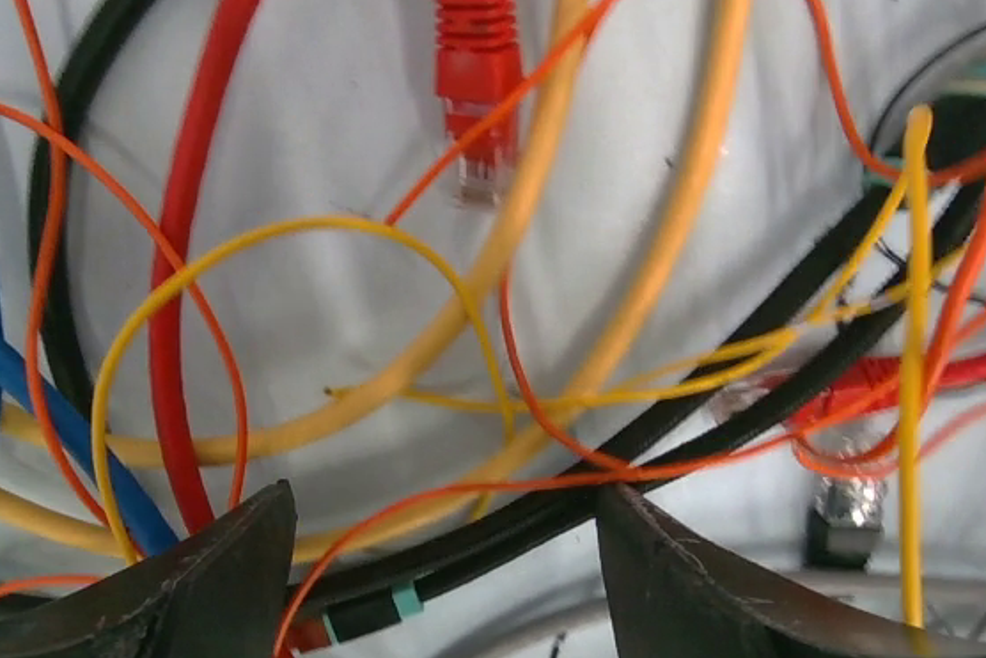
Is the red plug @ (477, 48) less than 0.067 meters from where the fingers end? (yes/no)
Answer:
no
